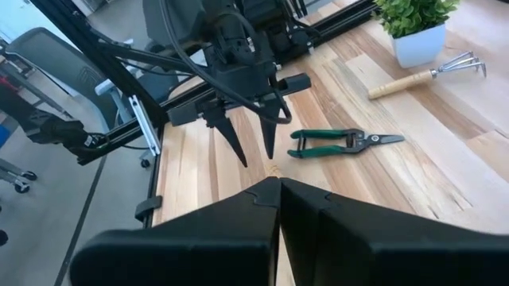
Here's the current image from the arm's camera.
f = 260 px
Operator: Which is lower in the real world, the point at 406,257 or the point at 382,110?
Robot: the point at 382,110
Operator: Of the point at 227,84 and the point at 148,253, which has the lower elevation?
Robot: the point at 227,84
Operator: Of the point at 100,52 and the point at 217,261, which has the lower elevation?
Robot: the point at 100,52
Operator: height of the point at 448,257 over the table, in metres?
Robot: 0.280 meters
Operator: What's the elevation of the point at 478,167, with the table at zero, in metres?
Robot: 0.000 meters
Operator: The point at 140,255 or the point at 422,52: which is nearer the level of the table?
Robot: the point at 422,52
